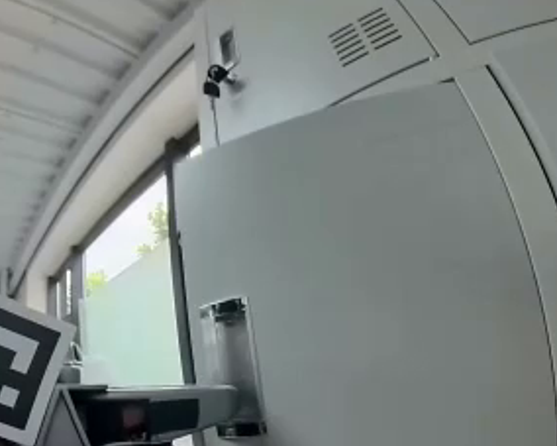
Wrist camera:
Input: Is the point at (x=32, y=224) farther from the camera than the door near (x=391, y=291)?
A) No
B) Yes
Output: B)
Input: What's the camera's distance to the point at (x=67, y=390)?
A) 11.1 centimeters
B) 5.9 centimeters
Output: A)
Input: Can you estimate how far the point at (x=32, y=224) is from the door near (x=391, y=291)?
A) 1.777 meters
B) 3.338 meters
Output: B)
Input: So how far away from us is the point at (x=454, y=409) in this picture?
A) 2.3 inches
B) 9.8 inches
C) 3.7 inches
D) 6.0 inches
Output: D)
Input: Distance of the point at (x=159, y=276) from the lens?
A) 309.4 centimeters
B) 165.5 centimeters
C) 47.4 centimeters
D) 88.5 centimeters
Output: B)
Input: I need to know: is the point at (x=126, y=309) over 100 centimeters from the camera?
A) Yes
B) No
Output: A)
